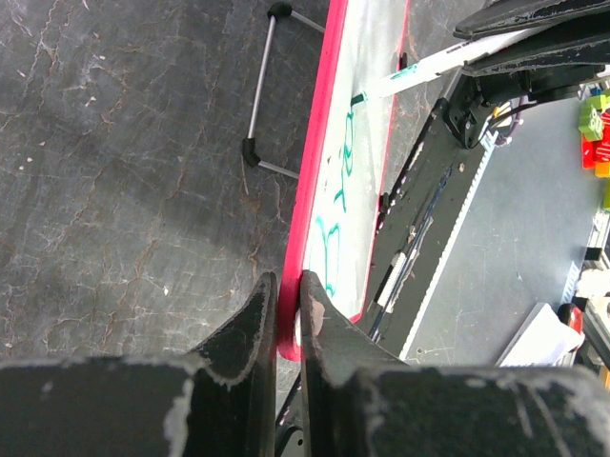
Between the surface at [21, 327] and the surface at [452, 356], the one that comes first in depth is the surface at [21, 327].
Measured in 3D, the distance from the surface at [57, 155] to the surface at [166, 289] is twelve centimetres.
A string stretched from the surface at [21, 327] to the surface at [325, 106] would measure twenty-five centimetres.
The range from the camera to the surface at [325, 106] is fourteen centimetres.
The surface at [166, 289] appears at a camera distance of thirty-two centimetres.
